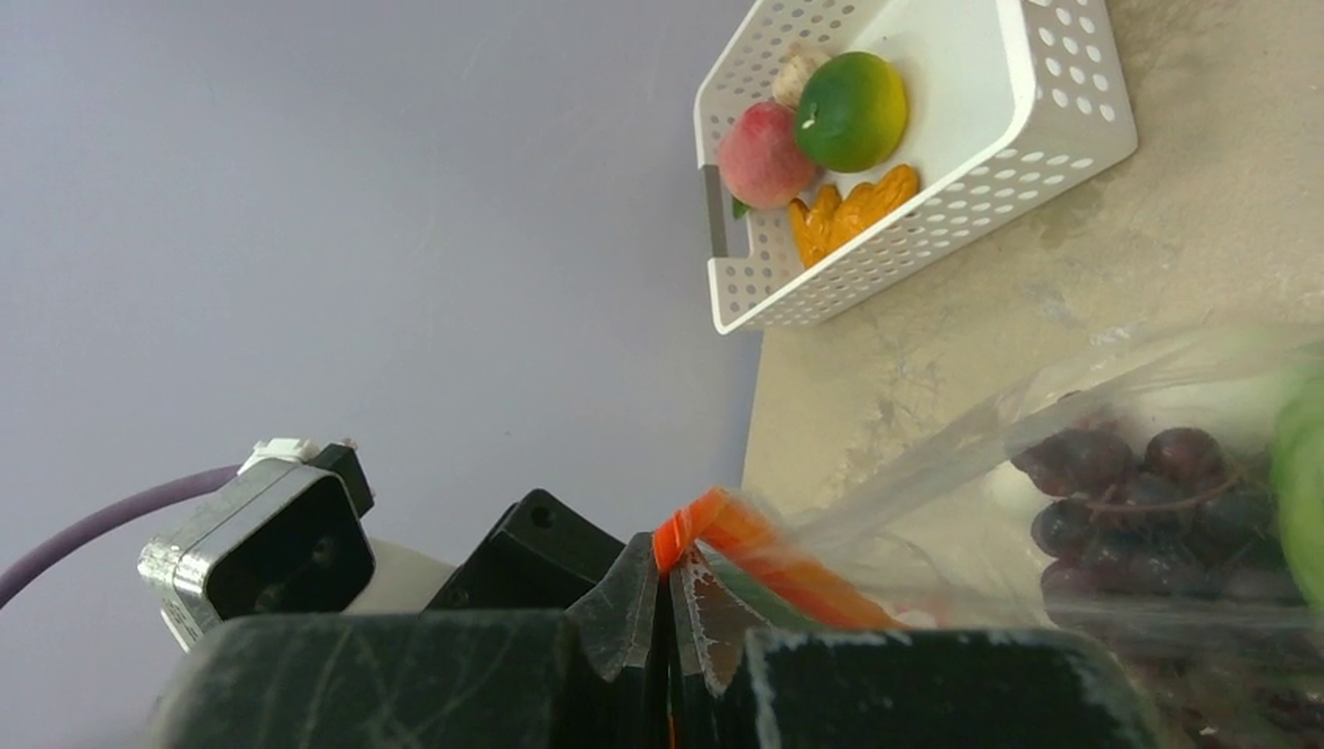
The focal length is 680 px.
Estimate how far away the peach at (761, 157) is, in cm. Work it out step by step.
True size: about 7.5 cm
Opposite edges: (742, 113), (784, 207)
Size in pixels = sqrt((784 - 742)^2 + (207 - 113)^2) = 103 px
Distance = focal length * true size / size in pixels = 680 * 7.5 / 103 = 49.5 cm
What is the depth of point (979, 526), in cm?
36.3
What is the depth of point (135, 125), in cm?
44.3
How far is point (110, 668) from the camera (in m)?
0.522
